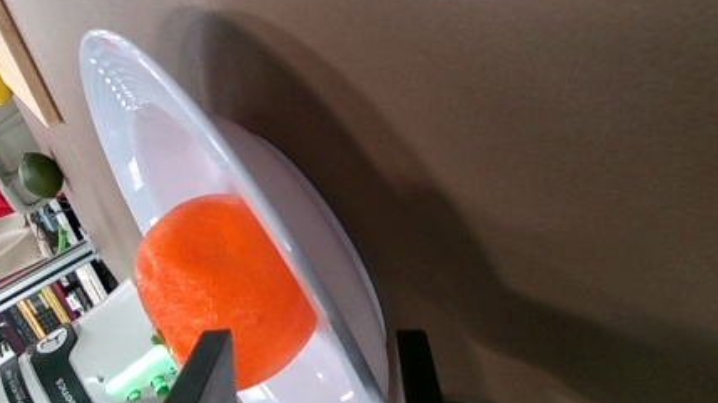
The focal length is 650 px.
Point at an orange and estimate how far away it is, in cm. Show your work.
Pixel: (211, 273)
Edges: (167, 212), (271, 374)
Size in pixels = sqrt((271 - 167)^2 + (374 - 212)^2) = 193 px
True size ≈ 6.3 cm
Distance = focal length * true size / size in pixels = 650 * 6.3 / 193 = 21.2 cm
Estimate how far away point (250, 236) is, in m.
0.207
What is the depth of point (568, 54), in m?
0.106
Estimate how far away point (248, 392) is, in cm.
31.3
